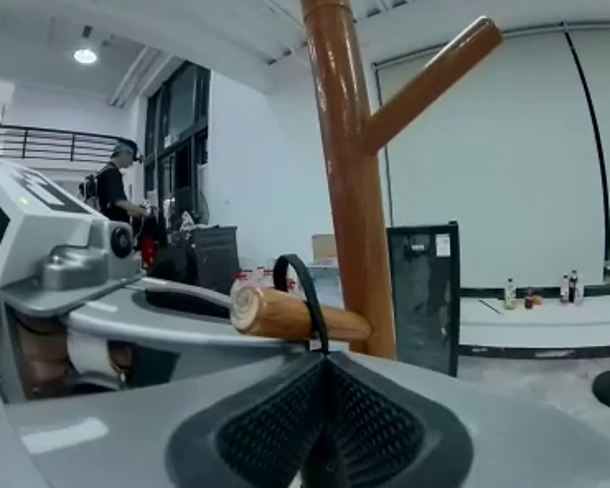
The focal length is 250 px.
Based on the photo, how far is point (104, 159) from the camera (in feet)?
17.024

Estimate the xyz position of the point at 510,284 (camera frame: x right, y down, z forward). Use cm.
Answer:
(141.5, 30.0, 141.1)

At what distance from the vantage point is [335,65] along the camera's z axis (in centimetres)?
12.6

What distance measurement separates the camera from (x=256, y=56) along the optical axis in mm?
2164

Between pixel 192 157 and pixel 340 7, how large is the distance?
4531 mm

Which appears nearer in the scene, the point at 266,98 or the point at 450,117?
the point at 450,117

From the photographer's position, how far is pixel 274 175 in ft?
8.403

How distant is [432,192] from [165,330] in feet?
6.846

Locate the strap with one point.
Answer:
(314, 302)

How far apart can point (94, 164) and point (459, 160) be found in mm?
7329

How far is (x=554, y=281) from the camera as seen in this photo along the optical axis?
133.2 centimetres

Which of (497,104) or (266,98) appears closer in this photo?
(497,104)

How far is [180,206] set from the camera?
11.281ft

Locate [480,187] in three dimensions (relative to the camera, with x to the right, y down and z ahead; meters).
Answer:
(1.321, -0.421, 1.598)

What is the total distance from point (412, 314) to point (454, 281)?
10.96 inches

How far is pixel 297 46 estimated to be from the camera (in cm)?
203.4

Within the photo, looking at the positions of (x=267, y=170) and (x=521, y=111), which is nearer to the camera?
(x=521, y=111)

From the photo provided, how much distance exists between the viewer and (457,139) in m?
1.645
